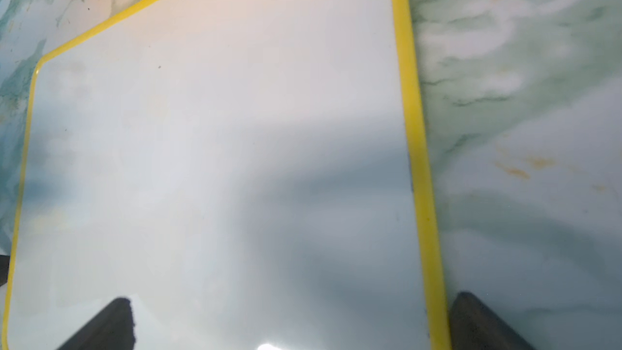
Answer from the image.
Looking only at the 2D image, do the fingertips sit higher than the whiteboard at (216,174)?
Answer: No.
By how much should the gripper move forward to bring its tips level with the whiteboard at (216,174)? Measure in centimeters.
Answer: About 6.4cm.
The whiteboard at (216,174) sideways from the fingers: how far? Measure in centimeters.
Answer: Left: 2.9cm.
